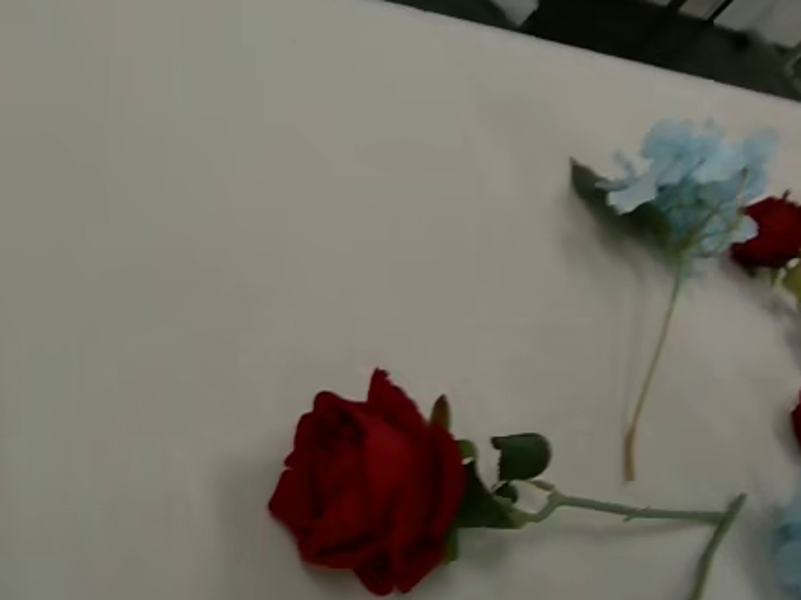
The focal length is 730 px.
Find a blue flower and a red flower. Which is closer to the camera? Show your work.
Blue flower: pixel (692, 192), depth ≈ 56.9 cm
Red flower: pixel (781, 229), depth ≈ 67.3 cm
Comparison: 56.9 < 67.3
Answer: blue flower
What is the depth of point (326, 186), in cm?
45.0
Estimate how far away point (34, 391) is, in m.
0.293
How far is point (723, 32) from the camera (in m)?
3.774
